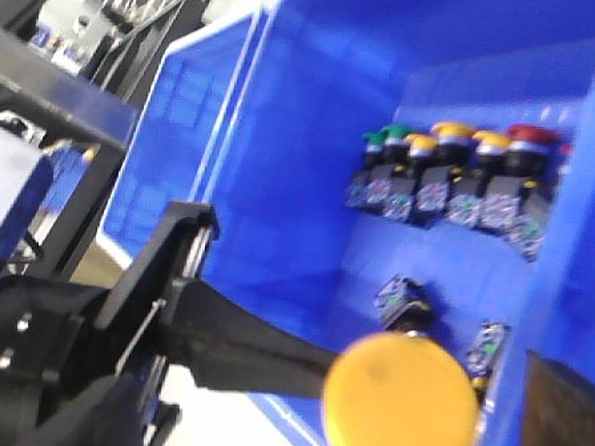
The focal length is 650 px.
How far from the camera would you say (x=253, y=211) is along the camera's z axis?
61.7 cm

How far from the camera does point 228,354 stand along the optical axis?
0.21 meters

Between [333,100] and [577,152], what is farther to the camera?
[333,100]

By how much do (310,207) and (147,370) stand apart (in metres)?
0.43

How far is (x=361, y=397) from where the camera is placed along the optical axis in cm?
15.2

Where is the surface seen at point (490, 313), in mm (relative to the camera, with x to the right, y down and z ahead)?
(136, 64, 454)

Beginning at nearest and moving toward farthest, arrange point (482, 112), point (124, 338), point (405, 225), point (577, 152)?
point (124, 338) → point (577, 152) → point (482, 112) → point (405, 225)

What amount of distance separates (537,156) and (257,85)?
0.28 meters

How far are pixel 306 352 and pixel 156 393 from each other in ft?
0.17

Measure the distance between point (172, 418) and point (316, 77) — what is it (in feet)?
1.54

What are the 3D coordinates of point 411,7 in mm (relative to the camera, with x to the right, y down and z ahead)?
(90, -170, 516)

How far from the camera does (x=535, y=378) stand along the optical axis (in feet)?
0.35

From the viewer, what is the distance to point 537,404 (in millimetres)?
106

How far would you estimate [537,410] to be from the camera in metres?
0.11

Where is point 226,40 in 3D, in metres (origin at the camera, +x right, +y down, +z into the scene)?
(-0.085, -0.222, 0.805)

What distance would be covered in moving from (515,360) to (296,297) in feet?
1.37

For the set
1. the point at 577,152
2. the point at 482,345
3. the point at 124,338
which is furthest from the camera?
the point at 482,345

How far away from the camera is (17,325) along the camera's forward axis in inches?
7.58

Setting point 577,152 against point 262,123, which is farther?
point 262,123

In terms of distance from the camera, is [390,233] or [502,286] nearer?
[502,286]

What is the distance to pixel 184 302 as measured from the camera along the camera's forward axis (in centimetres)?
21.6

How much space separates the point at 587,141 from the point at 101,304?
0.18 metres

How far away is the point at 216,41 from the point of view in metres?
0.83
